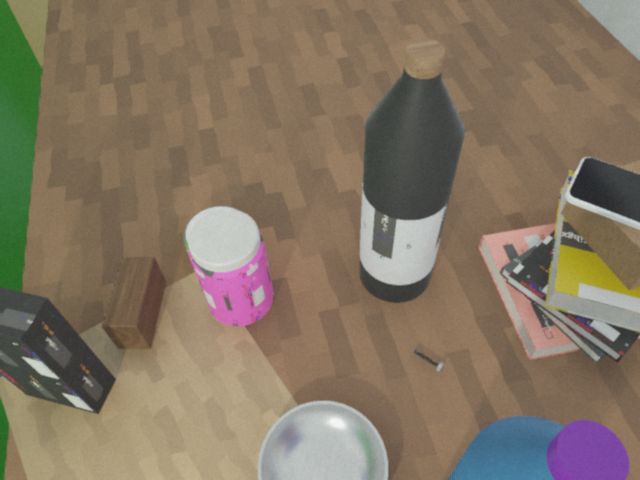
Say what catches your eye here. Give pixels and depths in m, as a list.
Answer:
- bottle (408,176): 0.471 m
- block (135,303): 0.588 m

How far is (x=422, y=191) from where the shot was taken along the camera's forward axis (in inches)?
19.13

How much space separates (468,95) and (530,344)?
44.2 cm

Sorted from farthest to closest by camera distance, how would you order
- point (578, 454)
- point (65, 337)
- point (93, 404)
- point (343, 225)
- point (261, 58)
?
point (261, 58), point (343, 225), point (93, 404), point (65, 337), point (578, 454)

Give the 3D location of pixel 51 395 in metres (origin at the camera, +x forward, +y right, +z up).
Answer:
(0.559, -0.277, -0.160)

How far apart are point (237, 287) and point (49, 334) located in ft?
0.583

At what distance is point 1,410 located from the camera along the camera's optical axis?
100.9cm

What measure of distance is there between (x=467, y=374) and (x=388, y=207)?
0.213m

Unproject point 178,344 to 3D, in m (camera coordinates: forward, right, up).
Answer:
(0.619, -0.162, -0.119)

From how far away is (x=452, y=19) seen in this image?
997 mm

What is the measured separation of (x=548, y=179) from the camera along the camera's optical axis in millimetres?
752

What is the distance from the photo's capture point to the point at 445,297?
0.644 metres

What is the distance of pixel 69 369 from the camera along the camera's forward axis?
0.506 metres

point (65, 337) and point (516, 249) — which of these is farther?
point (516, 249)

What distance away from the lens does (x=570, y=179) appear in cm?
63.5

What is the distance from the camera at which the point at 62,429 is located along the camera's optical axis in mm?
564

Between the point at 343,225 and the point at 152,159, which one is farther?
the point at 152,159

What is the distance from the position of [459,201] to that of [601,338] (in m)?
0.258
